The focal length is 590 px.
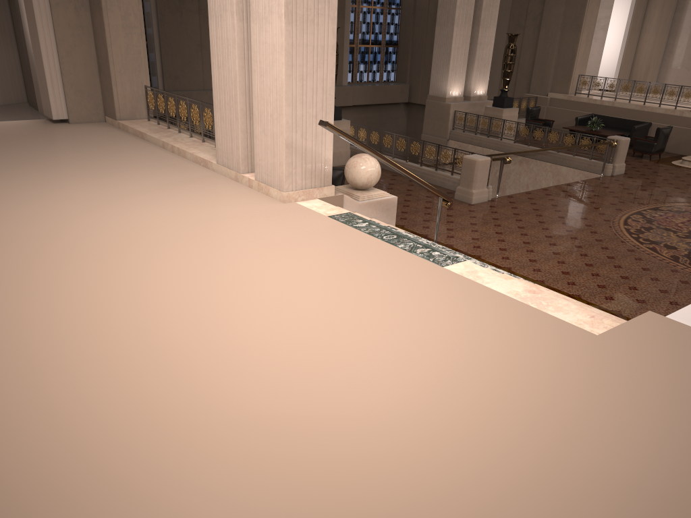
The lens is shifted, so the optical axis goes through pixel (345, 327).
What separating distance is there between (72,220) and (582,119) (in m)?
16.1

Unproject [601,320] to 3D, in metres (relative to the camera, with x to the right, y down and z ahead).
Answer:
(1.98, -0.05, 4.59)

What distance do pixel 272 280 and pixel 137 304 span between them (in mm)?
1105

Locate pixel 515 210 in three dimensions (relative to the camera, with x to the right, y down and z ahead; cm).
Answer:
(309, -213, 1079)

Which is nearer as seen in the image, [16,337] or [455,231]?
[16,337]

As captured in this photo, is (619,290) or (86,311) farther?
(619,290)

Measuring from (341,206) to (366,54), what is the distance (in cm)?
1815

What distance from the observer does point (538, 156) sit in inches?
588

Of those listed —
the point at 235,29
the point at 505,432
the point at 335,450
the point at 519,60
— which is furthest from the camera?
the point at 519,60

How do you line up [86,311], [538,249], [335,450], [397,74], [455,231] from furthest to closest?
1. [397,74]
2. [455,231]
3. [538,249]
4. [86,311]
5. [335,450]

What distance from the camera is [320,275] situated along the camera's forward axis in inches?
203

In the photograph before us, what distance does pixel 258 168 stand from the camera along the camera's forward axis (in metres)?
7.38

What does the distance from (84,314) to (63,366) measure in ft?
2.38

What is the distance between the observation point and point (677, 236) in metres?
9.83

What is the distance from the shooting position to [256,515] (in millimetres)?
2653

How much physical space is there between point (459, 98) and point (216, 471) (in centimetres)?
1640

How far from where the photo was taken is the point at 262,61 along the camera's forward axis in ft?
22.0

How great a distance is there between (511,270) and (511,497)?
225 inches

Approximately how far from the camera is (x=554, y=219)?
1036 cm

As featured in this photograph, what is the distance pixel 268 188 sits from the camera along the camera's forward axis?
728 centimetres

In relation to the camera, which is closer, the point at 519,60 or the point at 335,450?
the point at 335,450

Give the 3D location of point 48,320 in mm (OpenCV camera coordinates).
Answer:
(-2100, -46, 4199)

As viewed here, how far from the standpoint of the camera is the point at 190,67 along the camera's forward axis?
1871 centimetres
